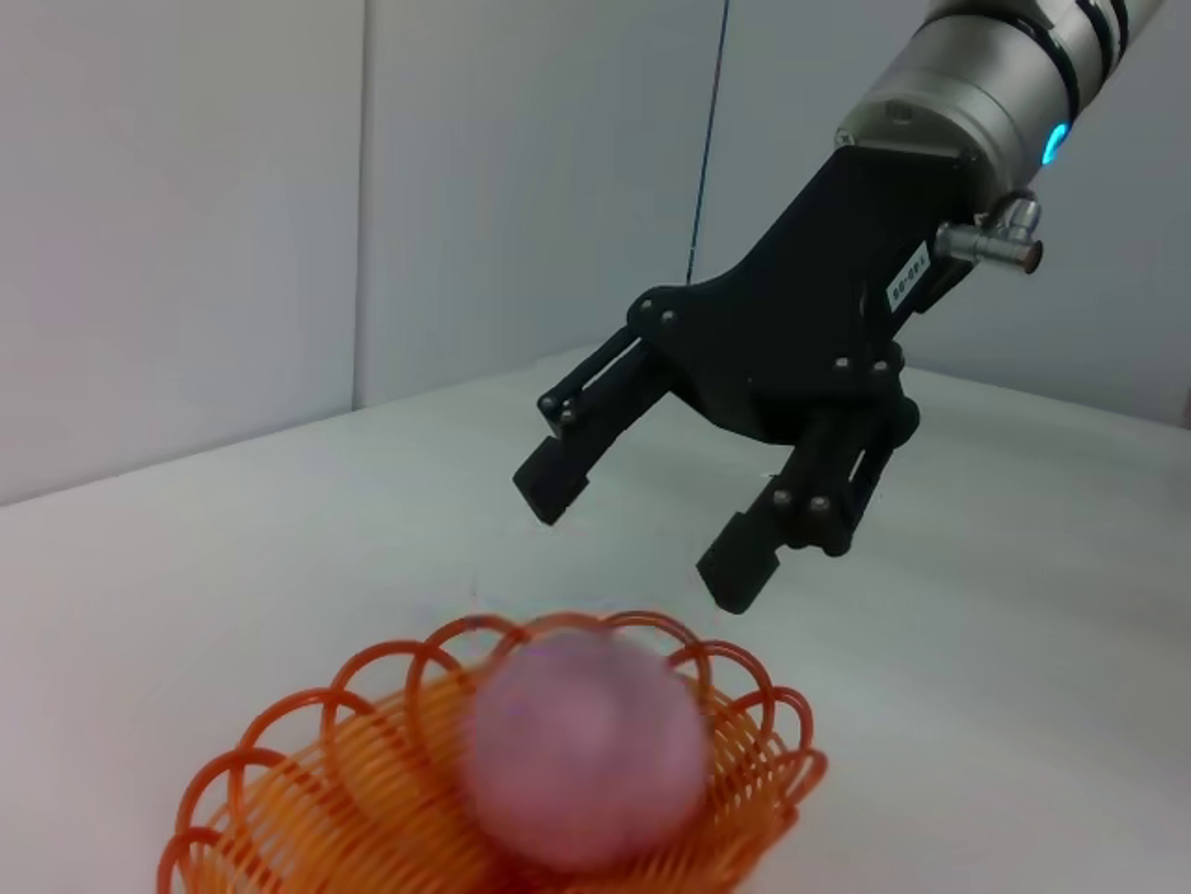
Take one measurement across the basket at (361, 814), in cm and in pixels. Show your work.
Physical size ≈ 15.4 cm
Edge pixels: (227, 753), (819, 753)
Size in pixels = 819 - 227 = 592 px
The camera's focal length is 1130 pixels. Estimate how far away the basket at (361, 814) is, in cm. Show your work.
Depth = focal length * physical size / size in pixels = 1130 * 15.4 / 592 = 29.4 cm
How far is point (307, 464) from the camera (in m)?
0.55
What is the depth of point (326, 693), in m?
0.29
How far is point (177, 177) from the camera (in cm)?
49.7
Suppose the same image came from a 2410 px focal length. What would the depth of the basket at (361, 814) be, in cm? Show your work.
Depth = focal length * physical size / size in pixels = 2410 * 15.4 / 592 = 62.7 cm
